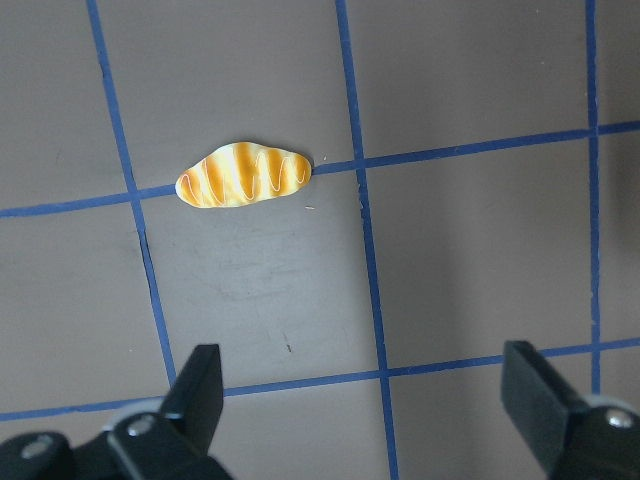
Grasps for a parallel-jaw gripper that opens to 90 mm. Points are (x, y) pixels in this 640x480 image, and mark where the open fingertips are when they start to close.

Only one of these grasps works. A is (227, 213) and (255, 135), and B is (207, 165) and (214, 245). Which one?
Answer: A

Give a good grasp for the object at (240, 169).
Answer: [[233, 132], [255, 211]]

